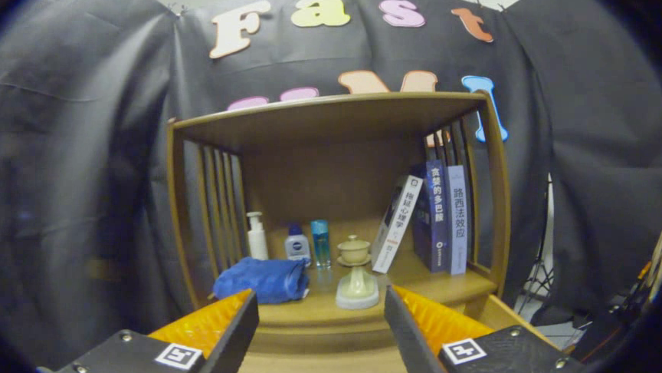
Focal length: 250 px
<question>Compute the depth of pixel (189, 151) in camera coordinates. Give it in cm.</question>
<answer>approx. 69.2 centimetres</answer>
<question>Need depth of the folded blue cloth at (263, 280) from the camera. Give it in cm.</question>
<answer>approx. 40.3 centimetres</answer>
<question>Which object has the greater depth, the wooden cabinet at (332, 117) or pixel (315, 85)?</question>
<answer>pixel (315, 85)</answer>
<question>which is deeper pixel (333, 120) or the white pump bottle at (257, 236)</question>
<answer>the white pump bottle at (257, 236)</answer>
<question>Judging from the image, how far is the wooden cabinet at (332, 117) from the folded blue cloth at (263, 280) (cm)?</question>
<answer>approx. 35.4 centimetres</answer>
